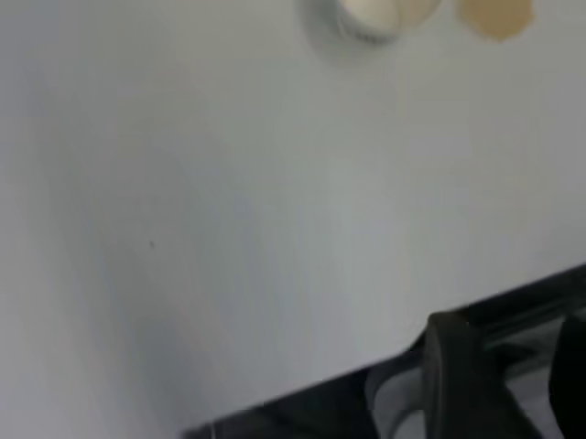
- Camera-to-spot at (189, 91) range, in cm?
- 55.3 cm
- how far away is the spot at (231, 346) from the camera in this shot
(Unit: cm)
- 55.2 cm
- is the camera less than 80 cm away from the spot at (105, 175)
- Yes
